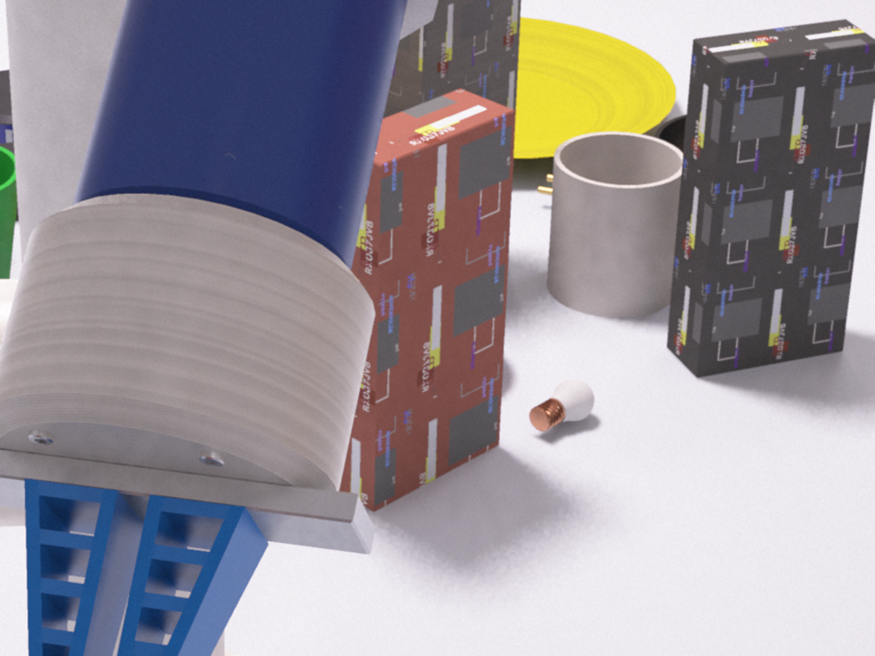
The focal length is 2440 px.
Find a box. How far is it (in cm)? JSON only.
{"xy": [770, 195], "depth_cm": 129.3}
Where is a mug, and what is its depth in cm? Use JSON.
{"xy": [613, 224], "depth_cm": 136.2}
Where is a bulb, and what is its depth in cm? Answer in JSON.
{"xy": [563, 405], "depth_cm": 127.1}
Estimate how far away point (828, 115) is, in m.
1.28
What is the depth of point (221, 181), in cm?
47.4
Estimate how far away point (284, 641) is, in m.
1.11
